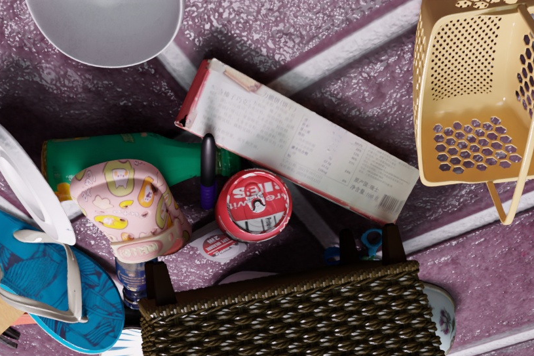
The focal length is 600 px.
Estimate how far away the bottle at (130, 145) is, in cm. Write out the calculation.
Opposite edges: (41, 172), (237, 155)
Physical size ≈ 21.5 cm
Size in the image = √((237 − 41)² + (172 − 155)²) = 197 px
Distance = focal length × physical size ÷ size in the image = 600 × 21.5 ÷ 197 = 65.5 cm
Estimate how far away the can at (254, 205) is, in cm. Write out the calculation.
Opposite edges: (215, 207), (292, 207)
Physical size ≈ 8.5 cm
Size in the image = 292 − 215 = 77 px
Distance = focal length × physical size ÷ size in the image = 600 × 8.5 ÷ 77 = 66.2 cm
